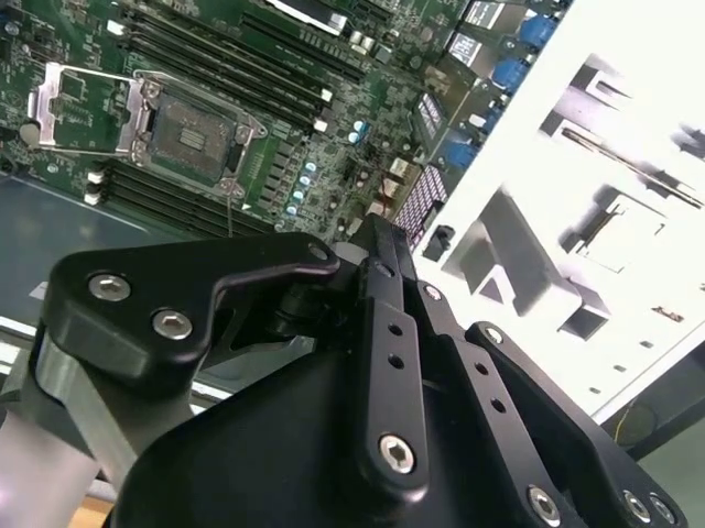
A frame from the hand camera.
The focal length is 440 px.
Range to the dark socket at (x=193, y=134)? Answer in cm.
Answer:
33.4
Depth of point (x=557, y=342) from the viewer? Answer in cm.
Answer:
45.9
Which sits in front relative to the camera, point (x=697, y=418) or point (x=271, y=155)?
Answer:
point (x=271, y=155)
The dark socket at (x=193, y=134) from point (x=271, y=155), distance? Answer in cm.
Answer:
6.1
